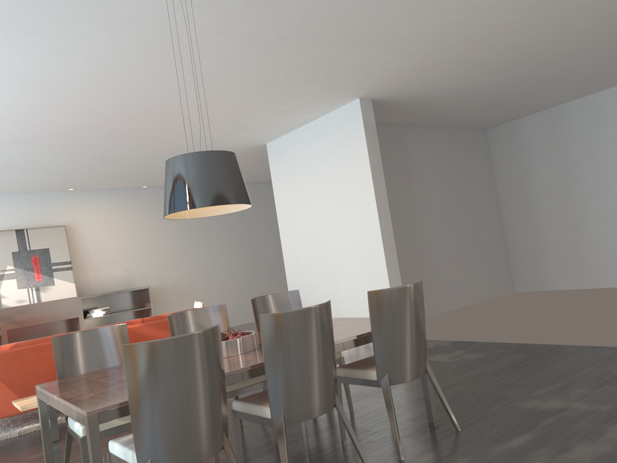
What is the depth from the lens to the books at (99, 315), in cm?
961.0
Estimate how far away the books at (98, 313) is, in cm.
961.2
